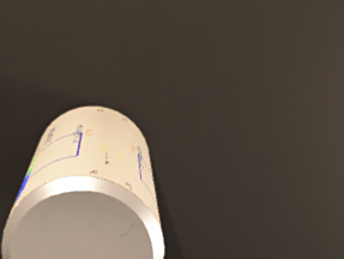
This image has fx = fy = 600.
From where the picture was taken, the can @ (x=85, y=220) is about 0.234 meters away.
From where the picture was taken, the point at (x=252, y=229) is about 0.377 meters away.
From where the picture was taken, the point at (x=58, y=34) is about 0.333 meters away.
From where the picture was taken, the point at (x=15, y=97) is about 0.340 meters away.
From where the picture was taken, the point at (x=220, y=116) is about 0.355 meters away.
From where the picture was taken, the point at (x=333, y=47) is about 0.349 meters away.
